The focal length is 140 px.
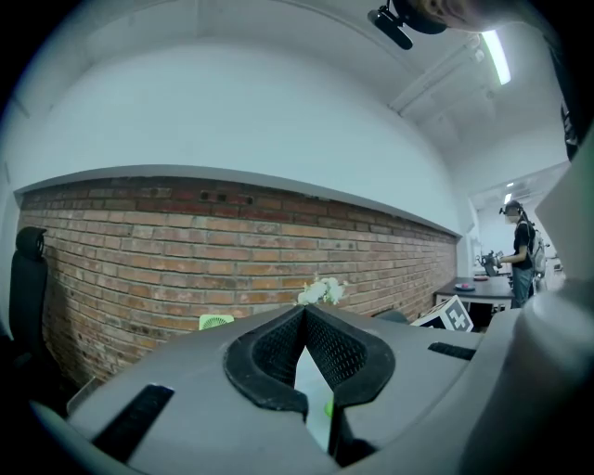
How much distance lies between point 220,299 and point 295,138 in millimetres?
732

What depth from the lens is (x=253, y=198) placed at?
58.7 centimetres

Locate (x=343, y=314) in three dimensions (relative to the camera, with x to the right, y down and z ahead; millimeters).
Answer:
(30, 56, 90)

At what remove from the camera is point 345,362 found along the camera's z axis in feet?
0.201

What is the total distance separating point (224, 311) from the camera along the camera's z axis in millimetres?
473

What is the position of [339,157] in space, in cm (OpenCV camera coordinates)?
(18.1, -38.1, 61.4)

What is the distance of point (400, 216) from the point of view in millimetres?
880

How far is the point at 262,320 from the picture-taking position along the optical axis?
0.084 m

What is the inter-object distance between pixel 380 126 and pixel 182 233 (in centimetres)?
143.1

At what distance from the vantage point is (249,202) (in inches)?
22.71

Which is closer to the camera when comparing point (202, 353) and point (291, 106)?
point (202, 353)

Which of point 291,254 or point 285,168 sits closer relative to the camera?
point 285,168

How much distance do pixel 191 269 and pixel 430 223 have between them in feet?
5.449

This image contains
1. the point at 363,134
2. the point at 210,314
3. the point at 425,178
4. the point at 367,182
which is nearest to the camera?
the point at 210,314

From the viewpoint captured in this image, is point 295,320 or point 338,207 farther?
point 338,207

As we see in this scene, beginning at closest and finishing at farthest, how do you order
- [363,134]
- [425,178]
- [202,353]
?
[202,353] → [363,134] → [425,178]

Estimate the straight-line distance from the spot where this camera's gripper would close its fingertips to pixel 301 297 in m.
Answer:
0.416

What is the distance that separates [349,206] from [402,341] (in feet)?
2.595

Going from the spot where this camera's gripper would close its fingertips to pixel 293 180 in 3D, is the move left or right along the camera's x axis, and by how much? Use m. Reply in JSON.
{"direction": "left", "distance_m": 0.038}

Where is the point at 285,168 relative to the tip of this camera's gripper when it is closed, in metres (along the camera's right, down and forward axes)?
(-0.070, -0.312, 0.393)

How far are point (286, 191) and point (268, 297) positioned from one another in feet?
1.574

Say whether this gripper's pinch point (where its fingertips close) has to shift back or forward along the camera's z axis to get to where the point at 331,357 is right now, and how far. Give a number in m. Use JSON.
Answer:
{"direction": "back", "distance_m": 0.038}

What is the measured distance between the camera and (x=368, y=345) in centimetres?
5.3

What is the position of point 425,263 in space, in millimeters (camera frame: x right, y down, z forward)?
(1160, 261, 1056)

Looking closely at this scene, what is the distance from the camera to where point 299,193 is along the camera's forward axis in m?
0.671

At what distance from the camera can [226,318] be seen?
45.1cm

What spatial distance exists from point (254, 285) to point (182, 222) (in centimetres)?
39.1
